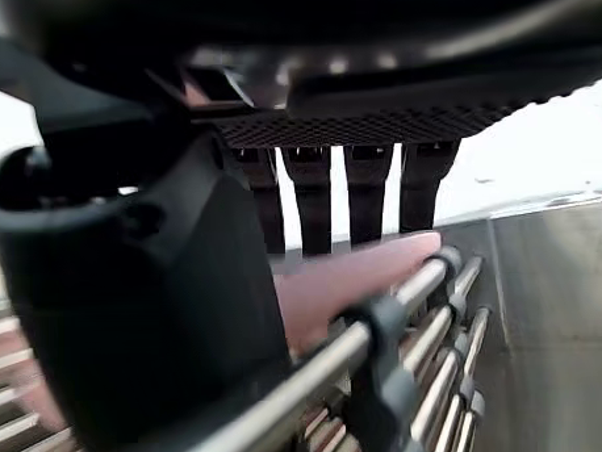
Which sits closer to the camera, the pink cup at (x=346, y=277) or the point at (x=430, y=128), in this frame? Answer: point at (x=430, y=128)
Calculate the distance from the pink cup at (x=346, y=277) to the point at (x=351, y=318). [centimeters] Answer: 2.7
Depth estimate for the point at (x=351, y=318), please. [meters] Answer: 0.071
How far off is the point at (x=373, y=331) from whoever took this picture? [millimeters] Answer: 70
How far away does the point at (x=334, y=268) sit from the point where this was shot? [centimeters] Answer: 9.8
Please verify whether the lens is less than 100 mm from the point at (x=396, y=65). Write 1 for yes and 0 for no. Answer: 1
